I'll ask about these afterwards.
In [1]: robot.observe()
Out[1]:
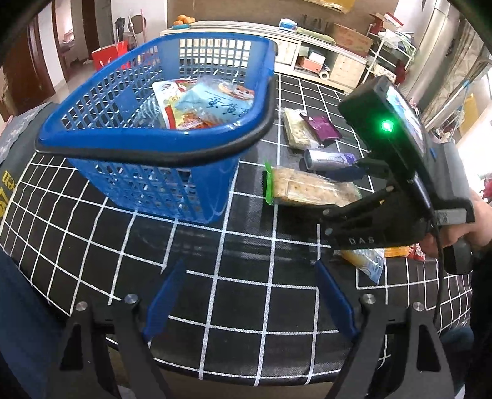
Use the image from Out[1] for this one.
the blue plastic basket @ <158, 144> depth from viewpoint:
2.8 in
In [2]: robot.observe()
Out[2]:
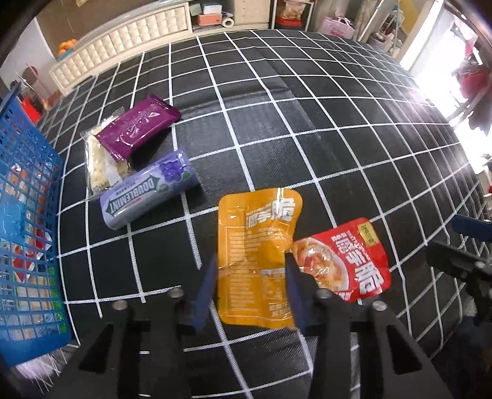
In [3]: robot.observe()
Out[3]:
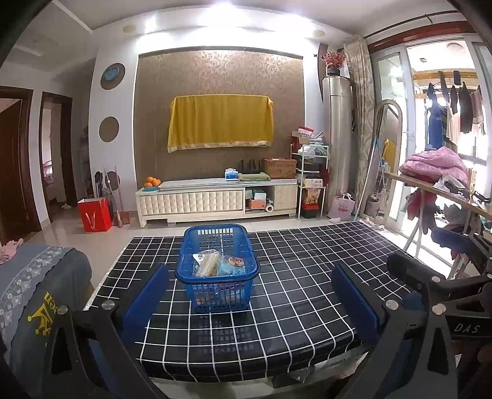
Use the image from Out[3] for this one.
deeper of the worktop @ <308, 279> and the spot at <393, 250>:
the spot at <393, 250>
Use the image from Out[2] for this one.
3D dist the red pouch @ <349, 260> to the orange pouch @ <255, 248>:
2.7 in
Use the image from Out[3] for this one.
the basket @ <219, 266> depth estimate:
19.1 in
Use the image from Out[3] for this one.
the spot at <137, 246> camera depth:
27.1 in
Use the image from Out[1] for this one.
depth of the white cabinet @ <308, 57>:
47.1 in
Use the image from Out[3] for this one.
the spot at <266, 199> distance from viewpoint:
83.7 in
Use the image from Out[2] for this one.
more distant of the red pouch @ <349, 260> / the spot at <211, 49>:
the spot at <211, 49>
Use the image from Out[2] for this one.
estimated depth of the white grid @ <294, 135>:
6.3 in
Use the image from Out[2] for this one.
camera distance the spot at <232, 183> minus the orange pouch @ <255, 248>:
0.9 in
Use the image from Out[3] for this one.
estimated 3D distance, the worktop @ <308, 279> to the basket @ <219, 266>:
10.7 in
